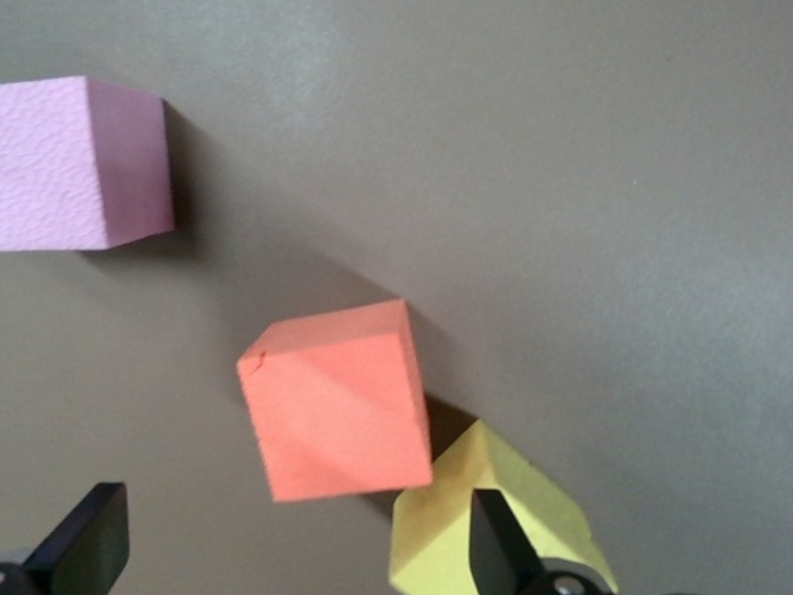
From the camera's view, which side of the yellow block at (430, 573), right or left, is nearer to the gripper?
left
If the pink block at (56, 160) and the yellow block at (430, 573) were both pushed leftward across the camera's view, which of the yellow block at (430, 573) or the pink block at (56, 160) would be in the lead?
the pink block
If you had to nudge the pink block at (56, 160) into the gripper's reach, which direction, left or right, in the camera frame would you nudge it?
right
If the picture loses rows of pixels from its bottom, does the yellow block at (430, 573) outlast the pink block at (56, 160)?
no
